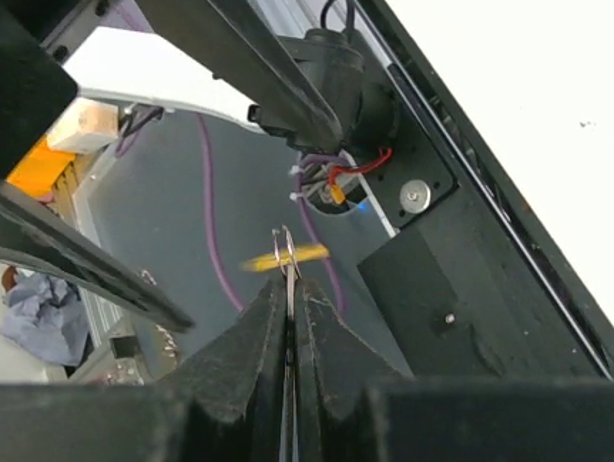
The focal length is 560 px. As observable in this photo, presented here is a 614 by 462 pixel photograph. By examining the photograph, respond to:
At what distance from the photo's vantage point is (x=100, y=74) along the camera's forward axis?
1.398 feet

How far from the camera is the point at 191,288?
2.235ft

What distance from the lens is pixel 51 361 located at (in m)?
2.296

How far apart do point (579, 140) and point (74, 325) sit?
2.238 meters

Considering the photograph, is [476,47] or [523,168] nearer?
[523,168]

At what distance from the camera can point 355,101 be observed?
42.4 centimetres

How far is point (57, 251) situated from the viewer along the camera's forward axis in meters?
0.128

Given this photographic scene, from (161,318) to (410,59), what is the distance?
428 millimetres

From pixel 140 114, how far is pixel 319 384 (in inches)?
29.32

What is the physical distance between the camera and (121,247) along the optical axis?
31.12 inches

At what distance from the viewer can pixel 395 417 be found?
35mm

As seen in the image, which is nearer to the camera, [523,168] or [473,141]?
[523,168]

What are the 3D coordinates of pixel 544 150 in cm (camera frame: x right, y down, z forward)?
(18.1, -6.1, 42.5)

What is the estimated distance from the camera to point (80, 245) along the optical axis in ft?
0.423

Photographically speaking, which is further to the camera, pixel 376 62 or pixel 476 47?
pixel 376 62

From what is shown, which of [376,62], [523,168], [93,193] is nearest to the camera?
[523,168]

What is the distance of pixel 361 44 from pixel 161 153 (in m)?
0.326

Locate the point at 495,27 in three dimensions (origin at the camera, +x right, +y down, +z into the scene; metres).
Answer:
(0.154, -0.167, 0.456)

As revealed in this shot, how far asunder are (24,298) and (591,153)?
232.8 centimetres

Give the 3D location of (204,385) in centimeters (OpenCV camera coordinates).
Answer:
(-1.4, 2.1, 7.7)

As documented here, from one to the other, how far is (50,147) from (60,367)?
1.830m

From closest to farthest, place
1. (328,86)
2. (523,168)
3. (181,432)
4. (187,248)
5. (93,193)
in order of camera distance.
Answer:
(181,432) < (328,86) < (523,168) < (187,248) < (93,193)

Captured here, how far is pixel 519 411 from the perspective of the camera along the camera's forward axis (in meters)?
0.033
